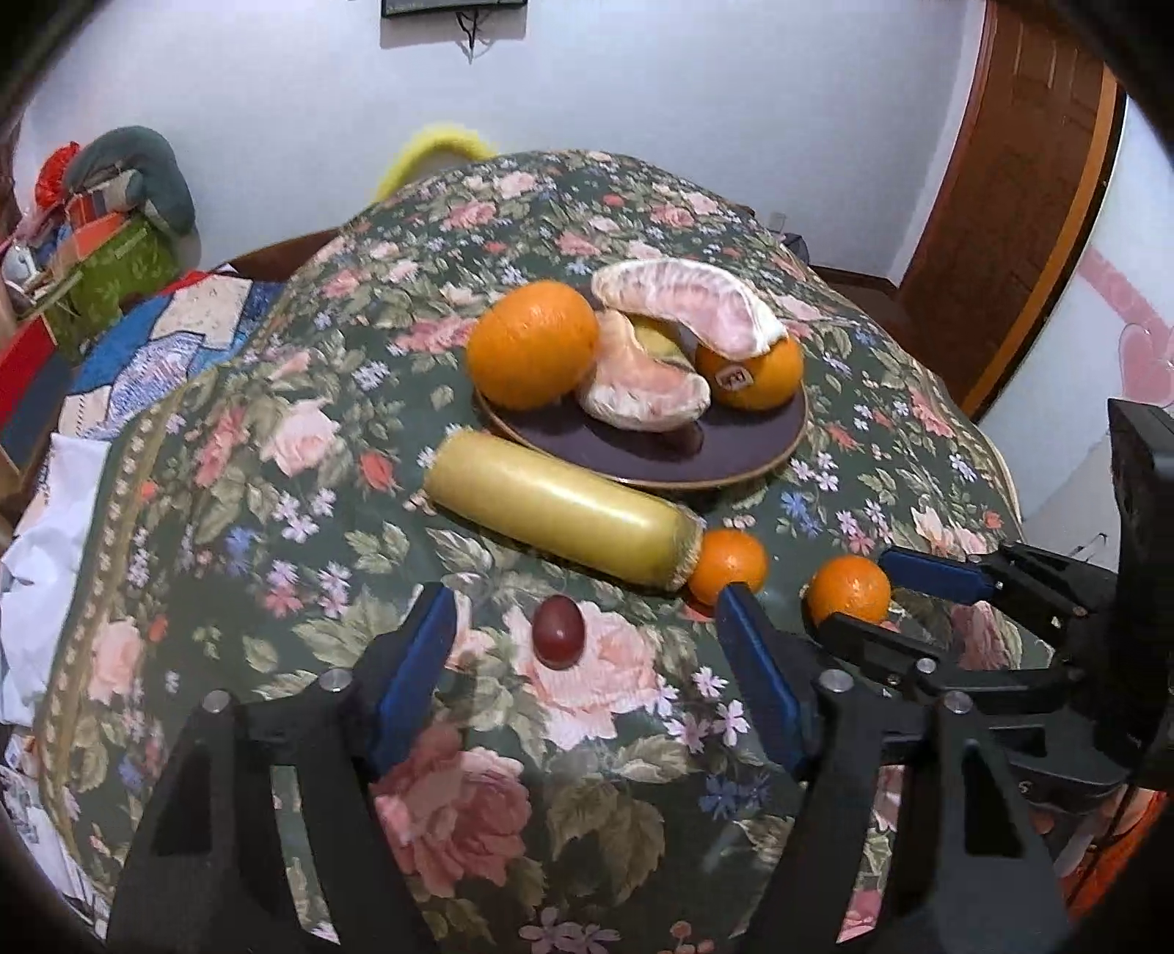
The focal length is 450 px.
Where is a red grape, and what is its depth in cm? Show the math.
Position in the image: (560, 630)
Opposite edges: (531, 632), (585, 632)
Apparent size = 585 − 531 = 54 px
Actual size ≈ 1.9 cm
Depth = focal length × actual size ÷ apparent size = 450 × 1.9 ÷ 54 = 15.8 cm
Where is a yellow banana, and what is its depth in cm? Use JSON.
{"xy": [558, 507], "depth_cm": 17.0}
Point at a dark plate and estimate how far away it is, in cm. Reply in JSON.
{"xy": [749, 452], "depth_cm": 22.1}
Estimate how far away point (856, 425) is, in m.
0.257
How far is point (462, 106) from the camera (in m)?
0.961
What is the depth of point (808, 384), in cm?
27.5
